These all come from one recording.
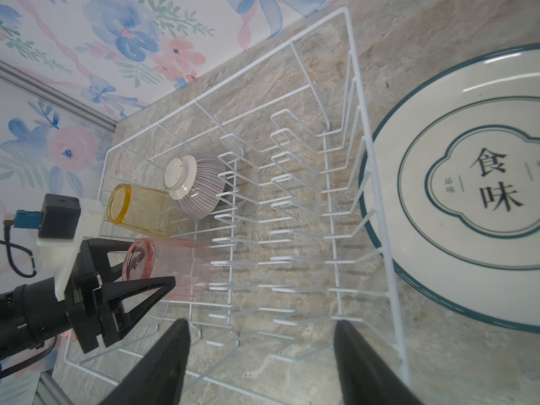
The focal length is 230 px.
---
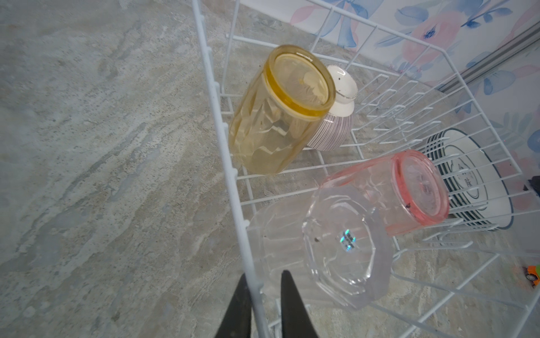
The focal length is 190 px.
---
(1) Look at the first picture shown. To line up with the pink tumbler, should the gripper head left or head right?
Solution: left
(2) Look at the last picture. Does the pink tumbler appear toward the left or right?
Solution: right
